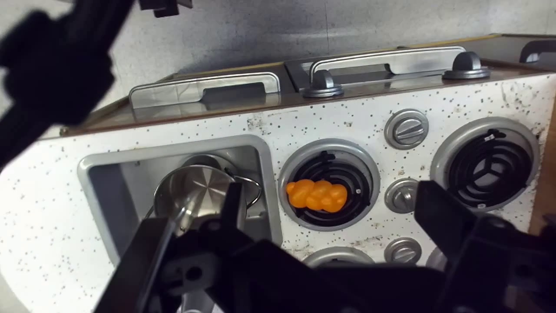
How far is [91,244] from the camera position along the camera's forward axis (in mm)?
459

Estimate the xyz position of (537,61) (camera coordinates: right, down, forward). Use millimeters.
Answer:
(343, -126, 420)

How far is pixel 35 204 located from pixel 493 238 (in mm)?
518

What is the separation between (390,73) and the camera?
19.04 inches

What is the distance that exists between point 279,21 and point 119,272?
90.6 cm

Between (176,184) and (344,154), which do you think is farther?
(176,184)

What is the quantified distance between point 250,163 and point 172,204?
0.424ft

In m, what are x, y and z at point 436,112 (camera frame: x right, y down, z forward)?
(0.197, -0.055, 0.395)

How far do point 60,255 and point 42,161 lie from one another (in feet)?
0.492

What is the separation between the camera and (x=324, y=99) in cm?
39.8

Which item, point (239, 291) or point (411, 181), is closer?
point (239, 291)

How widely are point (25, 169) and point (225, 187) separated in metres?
0.259

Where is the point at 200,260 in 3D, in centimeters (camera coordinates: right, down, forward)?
(-2.7, 3.6, 11.2)

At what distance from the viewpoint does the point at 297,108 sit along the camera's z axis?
392 millimetres

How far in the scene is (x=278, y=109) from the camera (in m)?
0.393

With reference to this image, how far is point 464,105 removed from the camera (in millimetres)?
391

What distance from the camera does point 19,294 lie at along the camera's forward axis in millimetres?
490

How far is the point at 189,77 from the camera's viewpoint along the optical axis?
0.539 metres

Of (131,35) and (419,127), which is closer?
(419,127)

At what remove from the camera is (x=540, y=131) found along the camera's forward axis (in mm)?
403

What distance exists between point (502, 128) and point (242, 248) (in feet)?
1.381

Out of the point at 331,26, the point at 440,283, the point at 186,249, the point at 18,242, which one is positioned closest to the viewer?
the point at 440,283

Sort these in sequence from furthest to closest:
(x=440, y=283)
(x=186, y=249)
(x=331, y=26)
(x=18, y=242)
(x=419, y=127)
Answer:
(x=331, y=26) > (x=18, y=242) > (x=419, y=127) > (x=186, y=249) > (x=440, y=283)
